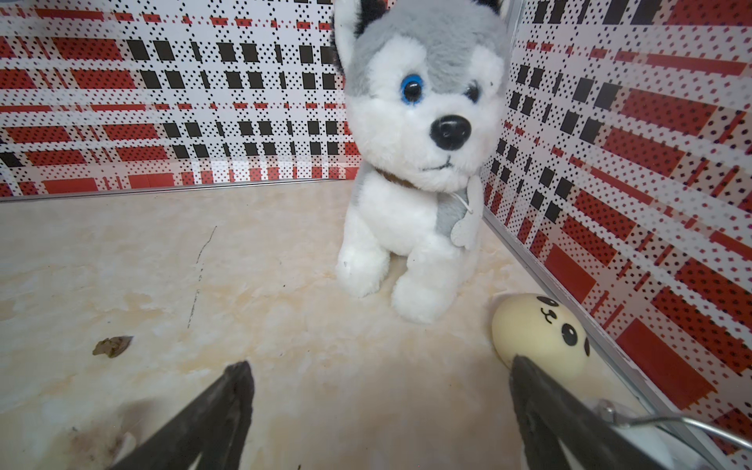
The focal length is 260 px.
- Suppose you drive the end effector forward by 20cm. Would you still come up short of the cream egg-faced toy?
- no
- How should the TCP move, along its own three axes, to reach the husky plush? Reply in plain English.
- Roughly 2.4cm to the right, 10.4cm up and 11.0cm forward.
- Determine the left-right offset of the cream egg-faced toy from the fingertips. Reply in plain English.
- That's 11.7cm to the right.
